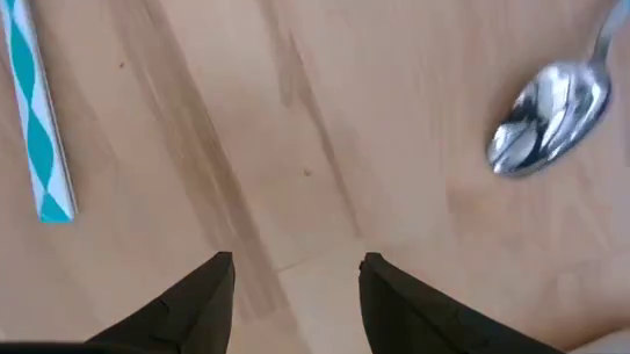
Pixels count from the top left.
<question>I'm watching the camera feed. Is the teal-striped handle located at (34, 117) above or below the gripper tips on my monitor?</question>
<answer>In the photo, the teal-striped handle located at (34, 117) is above the gripper tips.</answer>
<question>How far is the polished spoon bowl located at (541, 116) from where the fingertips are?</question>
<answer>That's about 14.5 centimetres.</answer>
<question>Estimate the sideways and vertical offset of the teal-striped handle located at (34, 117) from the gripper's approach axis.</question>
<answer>It's 10.7 centimetres left and 3.3 centimetres up.</answer>
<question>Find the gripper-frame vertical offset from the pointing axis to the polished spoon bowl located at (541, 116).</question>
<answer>Move 3.2 centimetres up.</answer>
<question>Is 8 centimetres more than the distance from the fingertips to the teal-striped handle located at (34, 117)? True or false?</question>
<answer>False</answer>
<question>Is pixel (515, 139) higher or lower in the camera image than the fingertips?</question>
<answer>In the camera image, pixel (515, 139) appears higher than the fingertips.</answer>
